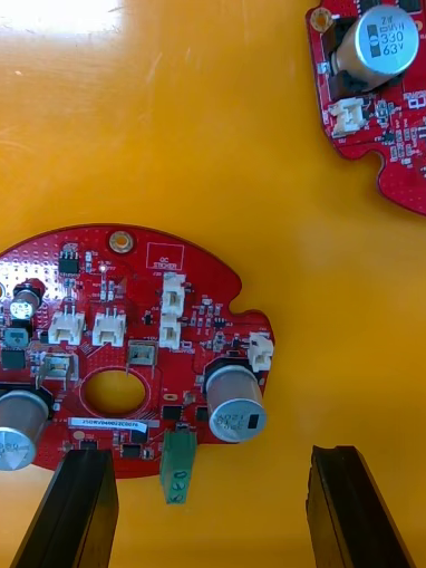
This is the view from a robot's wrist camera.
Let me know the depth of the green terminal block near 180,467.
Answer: That's 13.7 cm.
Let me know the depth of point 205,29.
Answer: That's 11.2 cm.
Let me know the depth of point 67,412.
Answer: That's 13.8 cm.
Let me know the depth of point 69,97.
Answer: That's 11.3 cm.
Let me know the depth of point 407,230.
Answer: That's 13.7 cm.
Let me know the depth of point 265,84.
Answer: That's 11.8 cm.
